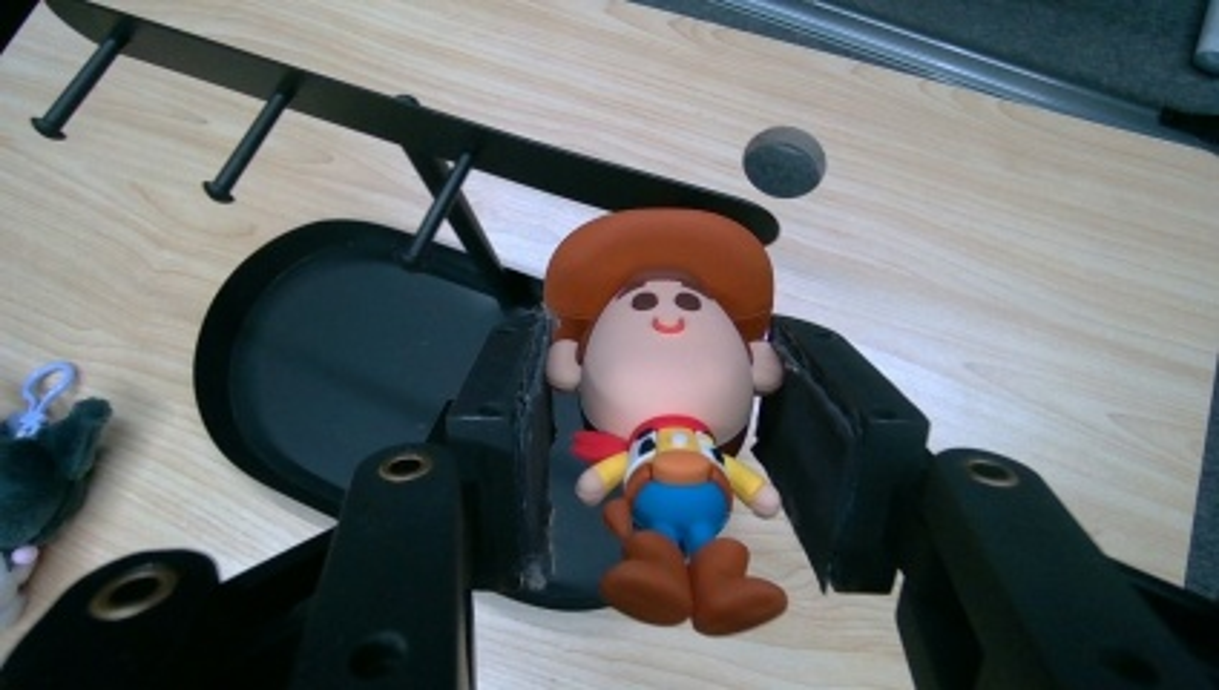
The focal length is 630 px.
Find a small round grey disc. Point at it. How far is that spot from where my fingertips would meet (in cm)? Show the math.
Where the fingertips would meet: at (657, 381), depth ≈ 11.2 cm
Small round grey disc: at (783, 162), depth ≈ 38.4 cm
Forward = object depth - fingertip depth = 38.4 - 11.2 = 27.2 cm
Right of the fingertips ≈ 9.9 cm
Down from the fingertips ≈ -11.8 cm
Distance = sqrt(forward^2 + right^2 + down^2) = sqrt(27.2^2 + 9.9^2 + (-11.8)^2) = 31.3 cm
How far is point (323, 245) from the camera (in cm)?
37.7
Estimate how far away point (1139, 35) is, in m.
1.052
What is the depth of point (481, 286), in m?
0.362
